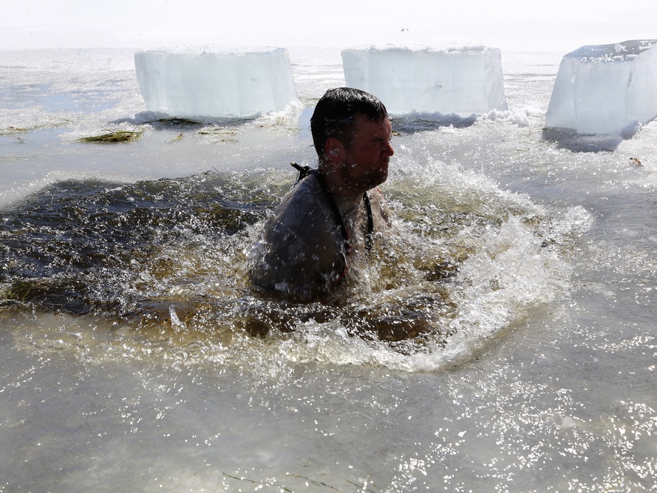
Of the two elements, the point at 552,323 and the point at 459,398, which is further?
the point at 552,323

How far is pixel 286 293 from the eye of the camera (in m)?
2.47

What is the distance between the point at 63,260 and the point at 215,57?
4.09 m

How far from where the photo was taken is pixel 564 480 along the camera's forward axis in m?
1.39

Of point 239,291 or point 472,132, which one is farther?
point 472,132

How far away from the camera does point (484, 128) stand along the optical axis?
229 inches

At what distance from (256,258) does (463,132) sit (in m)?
3.67

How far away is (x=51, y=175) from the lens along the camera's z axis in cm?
454

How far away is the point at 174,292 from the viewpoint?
275 centimetres

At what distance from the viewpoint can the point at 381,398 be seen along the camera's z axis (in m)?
1.75

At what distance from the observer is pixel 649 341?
201cm

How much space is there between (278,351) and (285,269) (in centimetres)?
48

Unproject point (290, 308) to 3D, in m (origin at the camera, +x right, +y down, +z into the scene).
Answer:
(-0.16, 0.26, 2.40)

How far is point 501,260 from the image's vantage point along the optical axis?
9.68 feet

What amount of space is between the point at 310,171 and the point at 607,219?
1.81 metres

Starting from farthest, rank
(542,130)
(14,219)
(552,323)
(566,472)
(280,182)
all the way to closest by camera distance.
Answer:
(542,130) > (280,182) > (14,219) > (552,323) > (566,472)

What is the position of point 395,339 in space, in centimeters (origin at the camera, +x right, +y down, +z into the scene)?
(25, 35, 220)

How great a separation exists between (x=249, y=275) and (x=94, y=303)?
690mm

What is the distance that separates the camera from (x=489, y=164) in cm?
464

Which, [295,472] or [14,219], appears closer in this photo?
[295,472]

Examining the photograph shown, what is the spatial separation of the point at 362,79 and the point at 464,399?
18.2 ft

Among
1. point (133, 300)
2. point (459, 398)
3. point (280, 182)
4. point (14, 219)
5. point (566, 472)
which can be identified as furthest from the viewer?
point (280, 182)

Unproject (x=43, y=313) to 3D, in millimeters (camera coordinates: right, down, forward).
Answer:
(-1211, 282, 2467)
